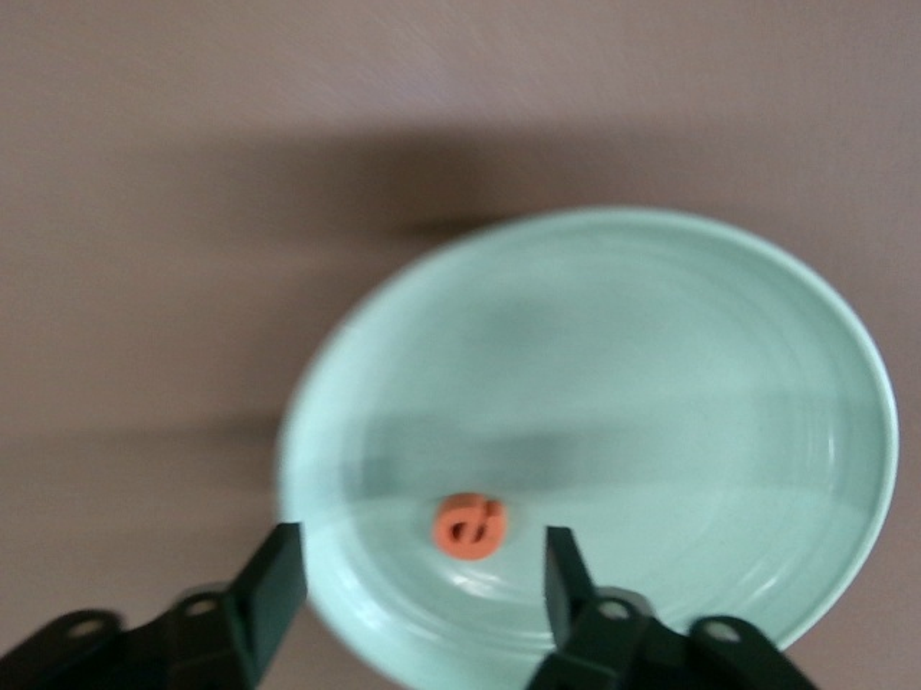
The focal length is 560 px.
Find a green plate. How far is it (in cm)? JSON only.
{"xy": [691, 331], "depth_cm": 18.1}
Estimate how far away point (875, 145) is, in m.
0.164
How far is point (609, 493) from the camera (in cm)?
20.5
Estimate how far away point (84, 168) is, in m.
0.166
